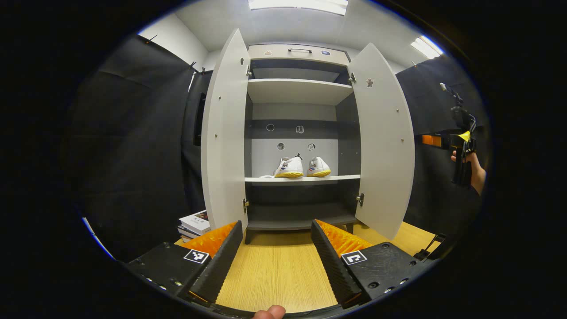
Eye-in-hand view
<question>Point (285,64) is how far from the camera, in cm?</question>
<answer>about 55.5 centimetres</answer>
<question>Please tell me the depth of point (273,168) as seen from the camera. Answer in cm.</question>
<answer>about 77.6 centimetres</answer>
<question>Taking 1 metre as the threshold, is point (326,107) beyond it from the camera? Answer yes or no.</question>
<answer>no</answer>
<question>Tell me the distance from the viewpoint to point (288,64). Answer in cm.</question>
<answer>about 55.1 centimetres</answer>
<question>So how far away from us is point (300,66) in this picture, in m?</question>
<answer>about 0.567 metres</answer>
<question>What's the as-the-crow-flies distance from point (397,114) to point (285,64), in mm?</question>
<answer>about 575 millimetres</answer>
